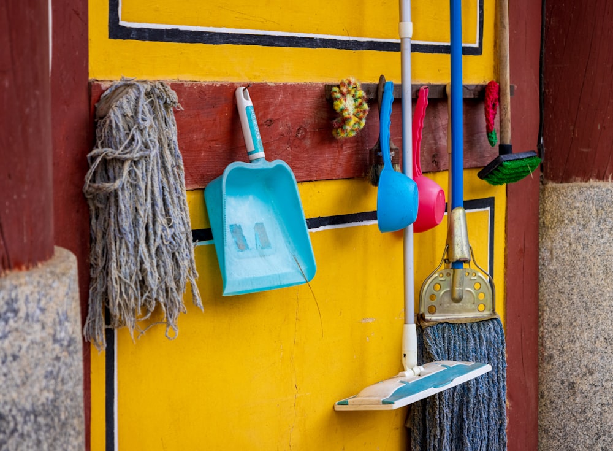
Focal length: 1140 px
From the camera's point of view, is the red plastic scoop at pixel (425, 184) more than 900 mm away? yes
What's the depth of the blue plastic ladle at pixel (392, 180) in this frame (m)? About 2.100 m from the camera.
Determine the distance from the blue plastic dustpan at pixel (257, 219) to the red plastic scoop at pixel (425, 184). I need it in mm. Just about 390 mm.
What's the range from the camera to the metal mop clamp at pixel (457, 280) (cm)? The camera is 230.4 cm from the metal mop clamp at pixel (457, 280).
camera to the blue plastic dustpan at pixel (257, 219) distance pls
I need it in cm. Looks like 200.0 cm.
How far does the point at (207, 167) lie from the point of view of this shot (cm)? Around 192.9 cm.
